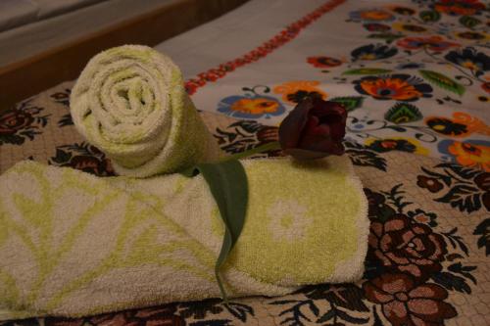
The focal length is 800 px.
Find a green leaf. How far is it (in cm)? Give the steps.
Pixel: (226, 203)
Endpoints: (223, 161), (226, 302)
Size in pixels = √((226 - 223)² + (302 - 161)²) = 141 px
Actual size ≈ 13.9 cm
Depth = focal length × actual size / size in pixels = 800 × 13.9 / 141 = 78.9 cm
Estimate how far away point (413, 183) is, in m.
0.96
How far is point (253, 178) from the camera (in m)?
0.80
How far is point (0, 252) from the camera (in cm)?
73.4
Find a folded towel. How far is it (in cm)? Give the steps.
Pixel: (140, 114)
Endpoints: (87, 65), (195, 163)
Size in pixels = √((195 - 87)² + (163 - 65)²) = 146 px
Actual size ≈ 14.6 cm
Depth = focal length × actual size / size in pixels = 800 × 14.6 / 146 = 80.0 cm
